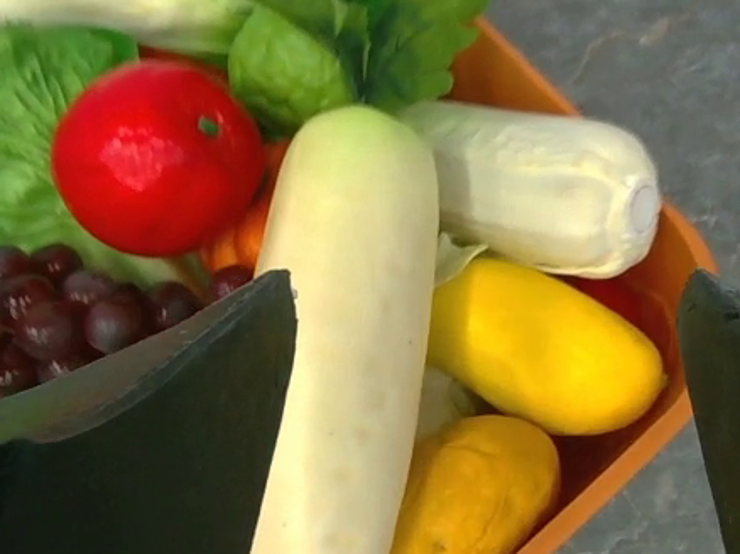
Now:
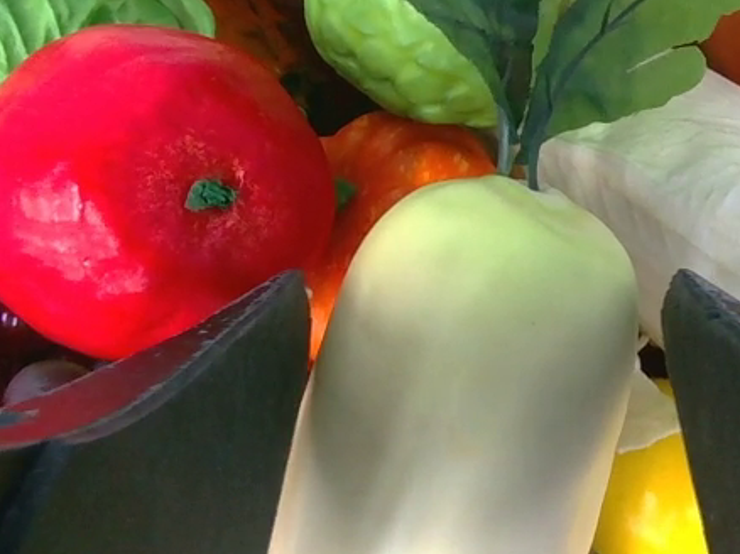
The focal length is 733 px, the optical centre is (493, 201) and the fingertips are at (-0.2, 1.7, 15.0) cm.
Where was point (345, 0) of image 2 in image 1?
[258, 61]
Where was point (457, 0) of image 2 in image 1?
[324, 35]
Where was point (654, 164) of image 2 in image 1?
[437, 133]
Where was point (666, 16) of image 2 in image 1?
[427, 48]
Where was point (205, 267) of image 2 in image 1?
[206, 164]
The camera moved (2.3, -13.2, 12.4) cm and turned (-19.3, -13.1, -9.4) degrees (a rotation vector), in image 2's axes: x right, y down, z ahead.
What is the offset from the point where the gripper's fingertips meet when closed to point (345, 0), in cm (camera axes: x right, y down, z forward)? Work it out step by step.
Same point in image 1: (258, 61)
Lens distortion: small
With the camera's turn undone = (258, 61) rotated by (19.3, 13.1, 9.4) degrees = (464, -238)
Parallax in y = -238 - 0 = -238 px
Pixels from centre = -238 - 201 = -439 px
Depth = (focal length × move down - pixels from centre × move ahead) / parallax = (733 × (-13.2) - (-439) × 12.4) / (-238) = (-9675.6 - (-5443.6)) / (-238) = -4232 / (-238) = 17.8 cm
Right of the camera = (x - centre x) × depth / focal length = (345 - 493) × 17.8 / 733 = -3.6 cm
Down from the camera = (y - centre y) × depth / focal length = (0 - 201) × 17.8 / 733 = -4.9 cm
Offset = (right, down, depth) - fingertips = (-3.6, -4.9, 17.8) - (-0.2, 1.7, 15.0) = (-3.4, -6.6, 2.8) cm
Would closing now pinch that exact spot? no
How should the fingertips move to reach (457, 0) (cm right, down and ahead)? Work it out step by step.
Same point in image 1: (324, 35)
Lens distortion: small
With the camera's turn undone = (324, 35) rotated by (19.3, 13.1, 9.4) degrees = (538, -266)
Parallax in y = -266 - 0 = -266 px
Pixels from centre = -266 - 201 = -467 px
Depth = (focal length × move down - pixels from centre × move ahead) / parallax = (733 × (-13.2) - (-467) × 12.4) / (-266) = (-9675.6 - (-5790.8)) / (-266) = -3884.8 / (-266) = 14.6 cm
Right of the camera = (x - centre x) × depth / focal length = (457 - 493) × 14.6 / 733 = -0.7 cm
Down from the camera = (y - centre y) × depth / focal length = (0 - 201) × 14.6 / 733 = -4.0 cm
Offset = (right, down, depth) - fingertips = (-0.7, -4.0, 14.6) - (-0.2, 1.7, 15.0) = (-0.5, -5.7, -0.4) cm
Would closing now pinch that exact spot? no
